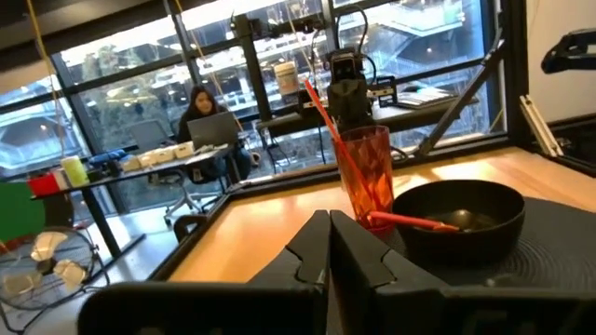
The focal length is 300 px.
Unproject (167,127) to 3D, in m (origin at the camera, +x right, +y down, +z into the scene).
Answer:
(-1.465, -0.476, 3.291)

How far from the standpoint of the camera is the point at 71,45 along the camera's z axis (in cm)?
299.3

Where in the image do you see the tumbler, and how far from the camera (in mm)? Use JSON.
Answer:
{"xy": [366, 177], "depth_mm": 459}

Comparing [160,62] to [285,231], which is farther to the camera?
[160,62]

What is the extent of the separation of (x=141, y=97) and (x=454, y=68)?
324.5cm

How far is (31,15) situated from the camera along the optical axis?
271.7 centimetres

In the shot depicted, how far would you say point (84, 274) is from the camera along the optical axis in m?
2.08

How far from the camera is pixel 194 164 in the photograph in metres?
1.86

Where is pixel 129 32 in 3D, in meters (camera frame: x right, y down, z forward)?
(-1.731, -1.402, 3.020)

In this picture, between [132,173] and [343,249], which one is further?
[132,173]

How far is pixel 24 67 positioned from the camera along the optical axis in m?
3.00

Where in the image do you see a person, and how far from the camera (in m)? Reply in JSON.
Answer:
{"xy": [201, 100], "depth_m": 2.444}

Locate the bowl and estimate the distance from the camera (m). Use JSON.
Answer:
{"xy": [458, 219], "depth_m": 0.436}

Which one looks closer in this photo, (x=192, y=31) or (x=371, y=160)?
(x=371, y=160)

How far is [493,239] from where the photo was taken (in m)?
0.33

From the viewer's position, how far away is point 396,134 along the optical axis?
1004 mm

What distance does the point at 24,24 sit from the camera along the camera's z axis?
9.360 feet

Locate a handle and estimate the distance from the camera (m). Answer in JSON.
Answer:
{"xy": [409, 221], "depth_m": 0.370}

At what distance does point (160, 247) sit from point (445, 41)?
3.24m

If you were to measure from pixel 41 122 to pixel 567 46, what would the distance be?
4371mm

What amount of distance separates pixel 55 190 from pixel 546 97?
2.72m
